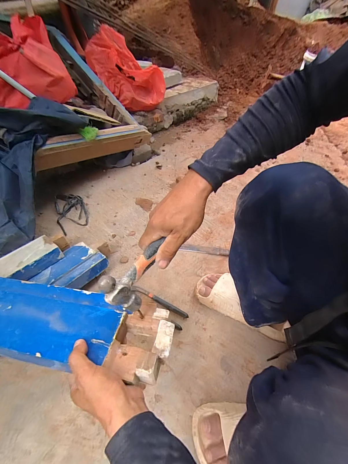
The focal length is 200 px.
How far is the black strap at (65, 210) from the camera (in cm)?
85.5
